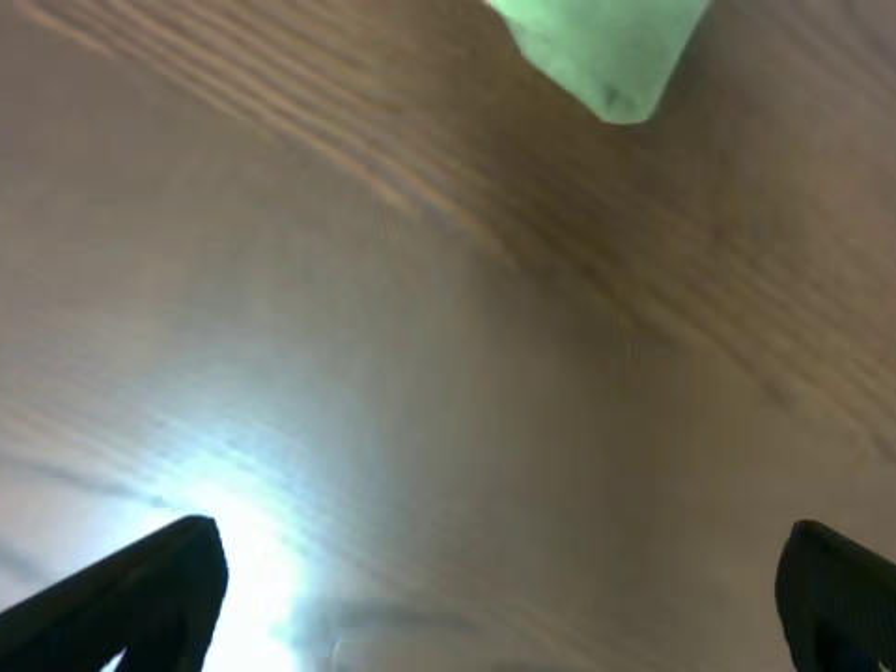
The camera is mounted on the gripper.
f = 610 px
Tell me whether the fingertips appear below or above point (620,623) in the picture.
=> above
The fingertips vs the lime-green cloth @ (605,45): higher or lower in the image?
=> lower
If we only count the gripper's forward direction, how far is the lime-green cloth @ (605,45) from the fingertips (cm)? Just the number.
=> 29.7
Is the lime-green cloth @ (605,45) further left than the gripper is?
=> no
